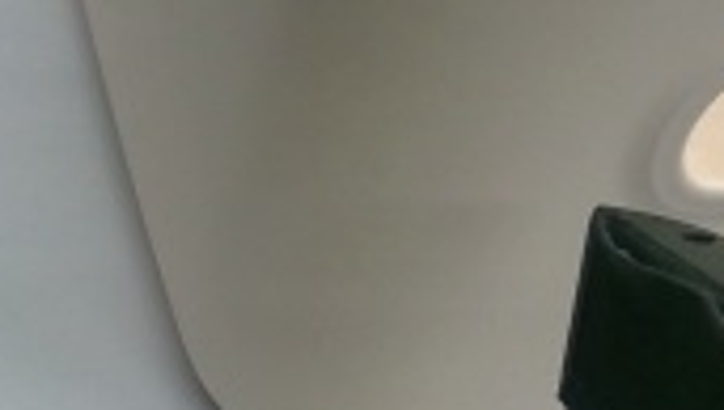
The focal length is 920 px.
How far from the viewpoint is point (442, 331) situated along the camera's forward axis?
153mm

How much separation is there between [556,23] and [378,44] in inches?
0.82

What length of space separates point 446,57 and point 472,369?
65 millimetres

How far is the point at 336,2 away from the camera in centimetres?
12.0

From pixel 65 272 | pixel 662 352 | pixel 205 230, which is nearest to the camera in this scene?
pixel 662 352

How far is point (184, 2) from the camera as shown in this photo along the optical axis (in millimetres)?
174

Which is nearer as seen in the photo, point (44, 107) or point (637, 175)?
point (637, 175)

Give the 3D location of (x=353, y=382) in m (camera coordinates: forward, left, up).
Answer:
(0.160, 0.002, -0.031)

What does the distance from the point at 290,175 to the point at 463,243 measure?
0.089 ft

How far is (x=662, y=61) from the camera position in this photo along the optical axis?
0.405 ft

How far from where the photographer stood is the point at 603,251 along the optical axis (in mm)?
103

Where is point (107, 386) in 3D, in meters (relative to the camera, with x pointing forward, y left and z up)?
(0.183, 0.053, -0.038)

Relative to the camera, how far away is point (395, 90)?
12.2cm

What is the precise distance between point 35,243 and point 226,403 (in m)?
0.067

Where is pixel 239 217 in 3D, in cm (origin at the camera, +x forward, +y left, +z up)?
(14.9, 2.0, -0.2)

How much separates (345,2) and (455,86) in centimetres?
1.7

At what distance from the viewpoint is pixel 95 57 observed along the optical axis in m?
0.271

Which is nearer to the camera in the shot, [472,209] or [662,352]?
[662,352]

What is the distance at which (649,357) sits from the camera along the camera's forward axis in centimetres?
9.6

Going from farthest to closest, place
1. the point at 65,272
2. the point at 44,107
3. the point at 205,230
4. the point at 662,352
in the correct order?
1. the point at 44,107
2. the point at 65,272
3. the point at 205,230
4. the point at 662,352

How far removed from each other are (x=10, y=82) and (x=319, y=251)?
14.9cm

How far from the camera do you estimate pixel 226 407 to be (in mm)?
175

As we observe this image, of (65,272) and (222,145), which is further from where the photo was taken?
(65,272)
